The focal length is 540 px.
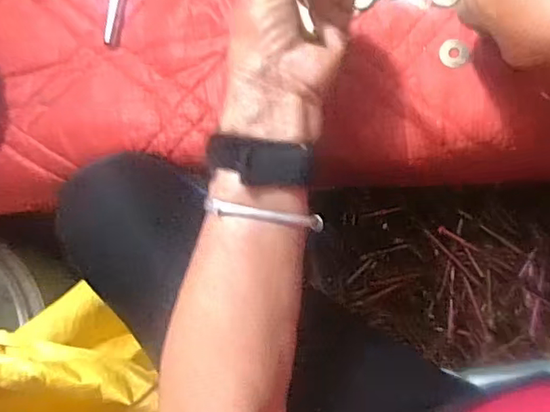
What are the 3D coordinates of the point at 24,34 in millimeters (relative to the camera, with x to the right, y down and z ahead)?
(-208, -144, 494)

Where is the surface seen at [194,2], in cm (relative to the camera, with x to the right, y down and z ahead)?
(-6.1, -16.4, 45.6)

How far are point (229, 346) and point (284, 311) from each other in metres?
0.041

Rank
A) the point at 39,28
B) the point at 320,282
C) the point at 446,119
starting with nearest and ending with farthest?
1. the point at 446,119
2. the point at 39,28
3. the point at 320,282

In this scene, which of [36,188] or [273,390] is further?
[36,188]

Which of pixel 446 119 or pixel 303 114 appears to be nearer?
pixel 303 114

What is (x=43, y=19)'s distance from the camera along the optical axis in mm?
494

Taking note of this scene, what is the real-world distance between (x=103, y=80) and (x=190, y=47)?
0.077 meters

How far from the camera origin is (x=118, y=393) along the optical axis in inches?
18.42

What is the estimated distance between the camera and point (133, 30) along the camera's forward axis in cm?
47.6

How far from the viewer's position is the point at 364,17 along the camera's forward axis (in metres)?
0.424

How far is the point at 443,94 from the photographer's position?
0.401m

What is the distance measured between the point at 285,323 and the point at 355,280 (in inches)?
17.95

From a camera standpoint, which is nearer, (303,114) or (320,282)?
(303,114)

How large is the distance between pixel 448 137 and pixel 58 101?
12.58 inches

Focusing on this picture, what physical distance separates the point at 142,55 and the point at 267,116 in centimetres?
19.4

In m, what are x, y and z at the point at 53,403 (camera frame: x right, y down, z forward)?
(-0.231, 0.213, 0.608)

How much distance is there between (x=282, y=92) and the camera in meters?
0.322

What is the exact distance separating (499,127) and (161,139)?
0.857 feet

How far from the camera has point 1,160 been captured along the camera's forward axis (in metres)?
0.483

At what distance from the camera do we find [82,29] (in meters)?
0.485

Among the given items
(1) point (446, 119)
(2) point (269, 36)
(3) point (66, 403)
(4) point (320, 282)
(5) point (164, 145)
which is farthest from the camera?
(4) point (320, 282)

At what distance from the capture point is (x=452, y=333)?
69.5 centimetres
